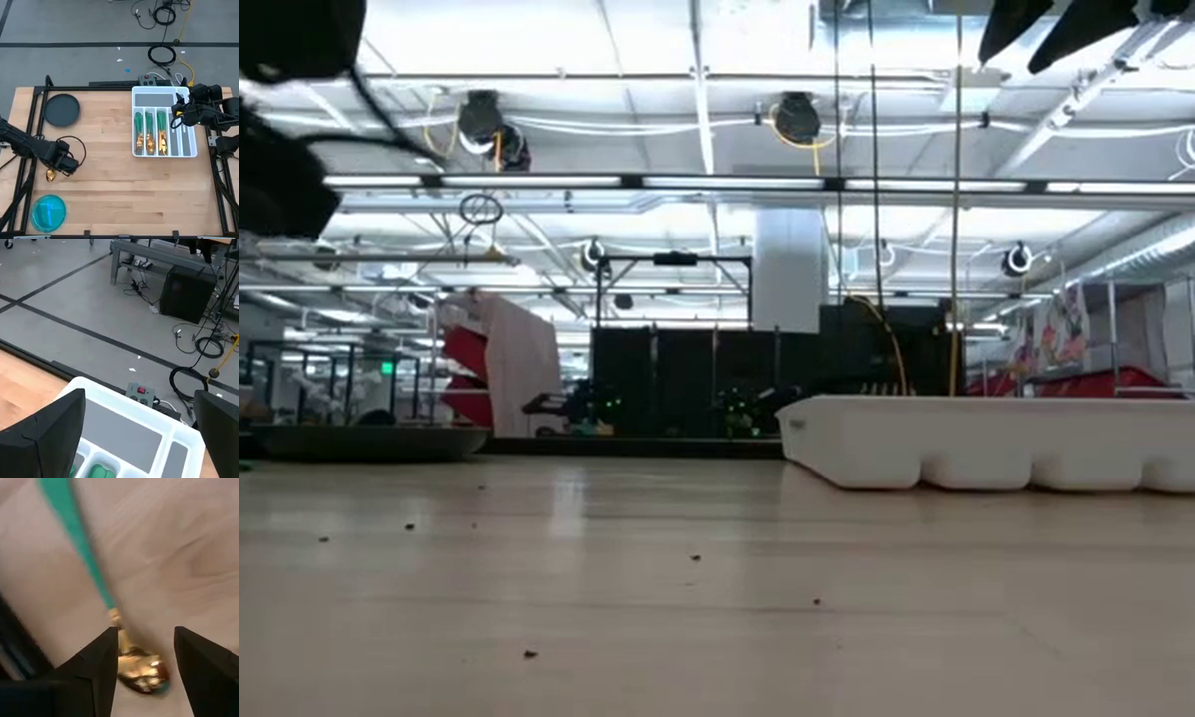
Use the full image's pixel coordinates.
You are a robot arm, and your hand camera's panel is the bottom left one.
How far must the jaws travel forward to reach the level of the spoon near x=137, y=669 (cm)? 4.5 cm.
